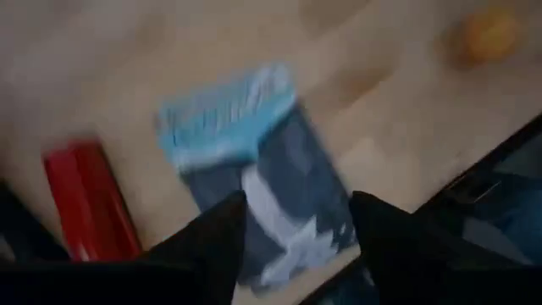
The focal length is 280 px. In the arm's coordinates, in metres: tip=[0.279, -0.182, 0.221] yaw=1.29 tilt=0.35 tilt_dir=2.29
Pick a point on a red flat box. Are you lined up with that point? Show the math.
Red flat box: pixel (80, 199)
Spot straight below the gripper: (247, 161)
Offset right in the image ~ -0.166 m
Offset up in the image ~ -0.032 m
Image right, in the arm's axes = (cos(yaw), sin(yaw)) = (cos(1.29), sin(1.29)) = (0.277, 0.961)
Image up, in the arm's axes = (-sin(yaw), cos(yaw)) = (-0.961, 0.277)
Move = offset right * image right + offset up * image up = -0.166 * (0.277, 0.961) + (-0.032) * (-0.961, 0.277) = (-0.015, -0.168) m
Goal = tip + move = (0.279, -0.182) + (-0.015, -0.168) = (0.264, -0.350) m
Length of the move = sqrt((-0.015)**2 + (-0.168)**2) = 0.169 m
Lined up (within 0.02 m)? 0.169 >= 0.02, so no
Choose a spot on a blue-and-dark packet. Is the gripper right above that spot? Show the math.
Blue-and-dark packet: pixel (263, 177)
Spot straight below the gripper: (247, 161)
Offset right in the image ~ 0.018 m
Offset up in the image ~ -0.018 m
Image right, in the arm's axes = (cos(yaw), sin(yaw)) = (cos(1.29), sin(1.29)) = (0.277, 0.961)
Image up, in the arm's axes = (-sin(yaw), cos(yaw)) = (-0.961, 0.277)
Move = offset right * image right + offset up * image up = 0.018 * (0.277, 0.961) + (-0.018) * (-0.961, 0.277) = (0.022, 0.012) m
Goal = tip + move = (0.279, -0.182) + (0.022, 0.012) = (0.301, -0.170) m
Length of the move = sqrt(0.022**2 + 0.012**2) = 0.025 m
Lined up (within 0.02 m)? 0.025 >= 0.02, so no
